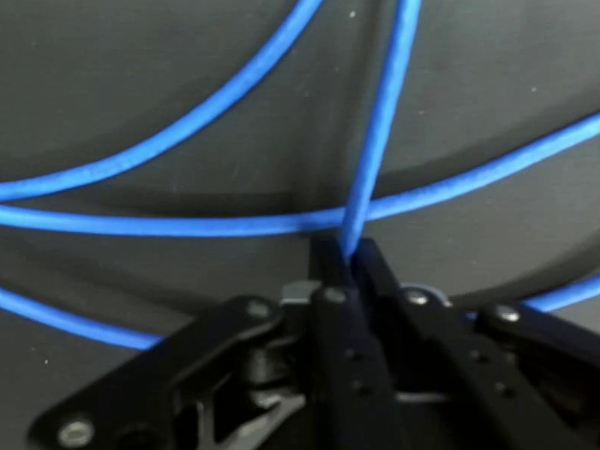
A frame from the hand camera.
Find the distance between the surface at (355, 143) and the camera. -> 0.168 metres
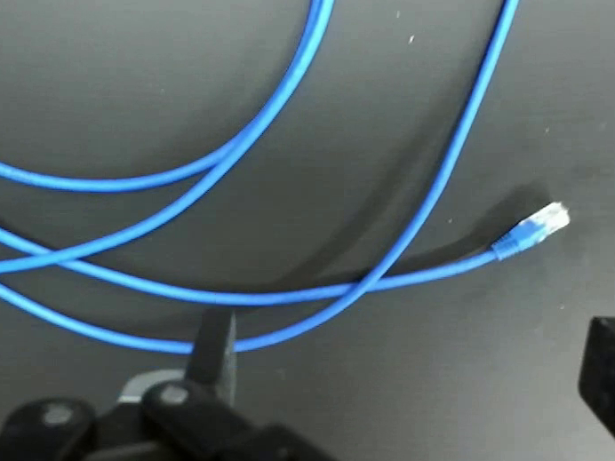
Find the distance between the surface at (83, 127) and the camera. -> 0.310 metres
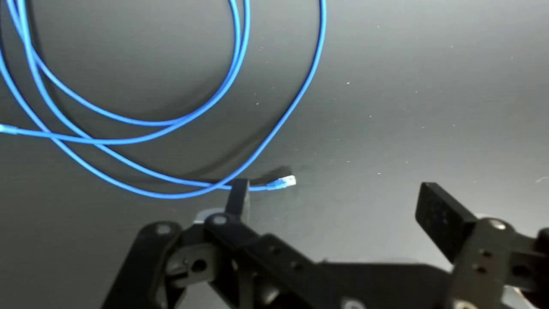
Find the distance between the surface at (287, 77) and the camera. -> 0.394 metres
